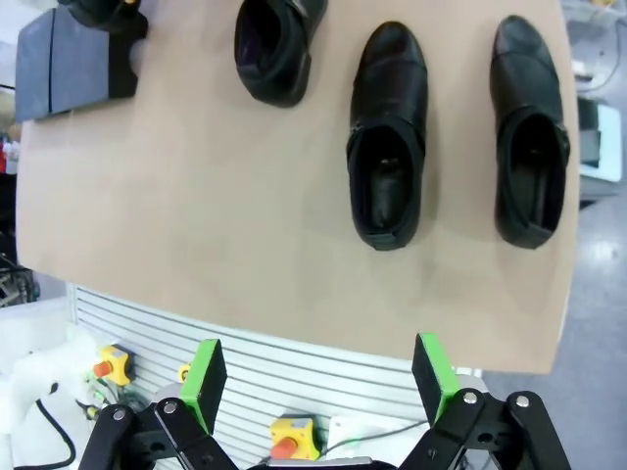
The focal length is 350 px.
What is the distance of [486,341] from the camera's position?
37.8 centimetres

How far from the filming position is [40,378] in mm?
632

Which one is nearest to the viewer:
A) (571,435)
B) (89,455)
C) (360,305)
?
(89,455)

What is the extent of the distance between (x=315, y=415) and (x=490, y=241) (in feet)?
1.472

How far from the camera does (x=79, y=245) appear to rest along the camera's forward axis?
62.0cm

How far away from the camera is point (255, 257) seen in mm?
476

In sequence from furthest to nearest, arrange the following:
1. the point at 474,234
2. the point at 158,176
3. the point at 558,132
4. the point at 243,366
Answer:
the point at 243,366 → the point at 158,176 → the point at 474,234 → the point at 558,132

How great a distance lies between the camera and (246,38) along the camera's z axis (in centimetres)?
36.7

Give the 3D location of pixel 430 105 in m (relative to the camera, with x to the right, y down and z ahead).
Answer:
(0.139, -0.160, 0.383)

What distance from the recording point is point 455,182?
0.381m

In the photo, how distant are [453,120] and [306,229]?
224 millimetres

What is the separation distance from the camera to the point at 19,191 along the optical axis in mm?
727

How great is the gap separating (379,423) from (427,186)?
42.3 centimetres

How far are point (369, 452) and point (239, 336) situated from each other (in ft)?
1.060

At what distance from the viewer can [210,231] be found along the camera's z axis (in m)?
0.499

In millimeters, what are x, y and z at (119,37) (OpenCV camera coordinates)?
(-330, -348, 474)

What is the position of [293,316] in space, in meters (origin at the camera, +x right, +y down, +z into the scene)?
(-0.025, 0.099, 0.462)

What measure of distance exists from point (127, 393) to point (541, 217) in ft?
3.135

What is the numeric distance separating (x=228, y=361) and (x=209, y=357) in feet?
1.963

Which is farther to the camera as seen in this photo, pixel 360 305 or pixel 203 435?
pixel 360 305

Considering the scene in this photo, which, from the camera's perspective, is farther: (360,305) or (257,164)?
(257,164)

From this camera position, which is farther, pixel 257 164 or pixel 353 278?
pixel 257 164

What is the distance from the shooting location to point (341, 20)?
410 mm
